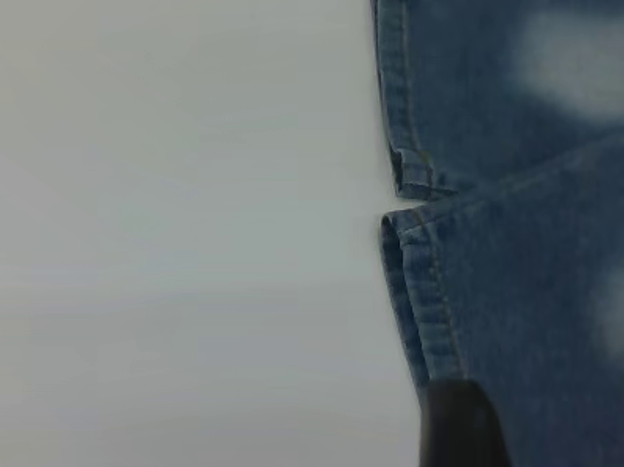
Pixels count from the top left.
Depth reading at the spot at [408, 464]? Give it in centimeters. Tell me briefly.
Roughly 44.9cm from the viewpoint.
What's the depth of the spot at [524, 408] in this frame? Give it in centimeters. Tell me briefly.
Approximately 46.1cm.
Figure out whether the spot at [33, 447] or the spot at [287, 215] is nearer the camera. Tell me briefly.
Going with the spot at [33, 447].
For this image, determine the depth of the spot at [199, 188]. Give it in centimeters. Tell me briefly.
I'd say 54.2cm.
